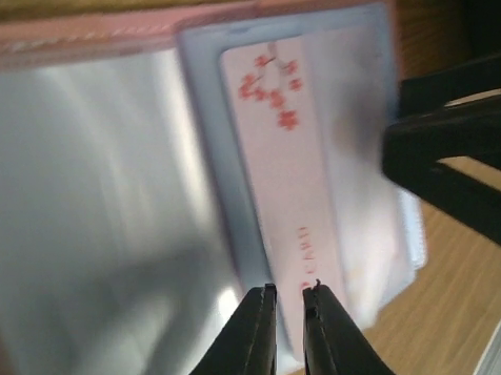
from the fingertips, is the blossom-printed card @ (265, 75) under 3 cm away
No.
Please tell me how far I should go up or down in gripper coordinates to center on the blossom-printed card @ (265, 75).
Up: 4.6 cm.
